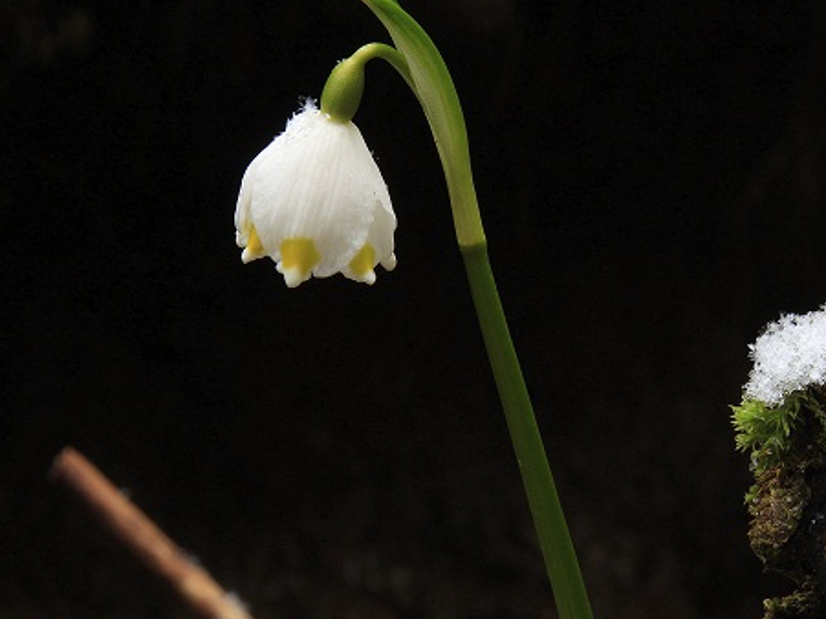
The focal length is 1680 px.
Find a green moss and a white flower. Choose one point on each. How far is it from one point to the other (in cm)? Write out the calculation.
Green moss: at (784, 431), depth ≈ 21.4 cm
White flower: at (315, 202), depth ≈ 21.7 cm
Difference across the image ≈ 6.7 cm
Depth difference = 21.7 - 21.4 = 0.3 cm
Total distance = sqrt(difference across the image^2 + depth difference^2) = sqrt(6.7^2 + 0.3^2) = 6.7 cm
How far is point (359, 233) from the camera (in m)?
0.220
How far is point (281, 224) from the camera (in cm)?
21.7
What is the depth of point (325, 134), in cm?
21.8
